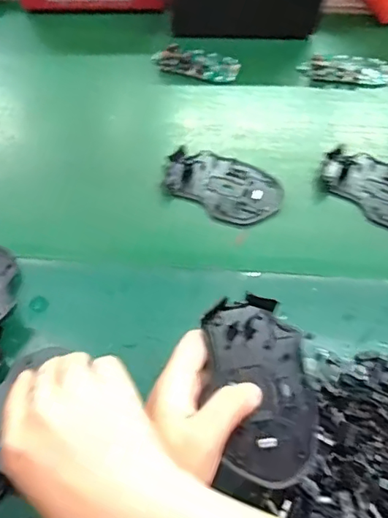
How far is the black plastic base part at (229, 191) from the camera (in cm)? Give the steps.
Edges: (163, 169), (280, 208)
Physical size ≈ 12.2 cm
Size in the image = sqrt((280 - 163)^2 + (208 - 169)^2) = 123 px
Focal length ≈ 490 px
Distance from the camera = focal length * physical size / size in the image = 490 * 12.2 / 123 = 48.6 cm
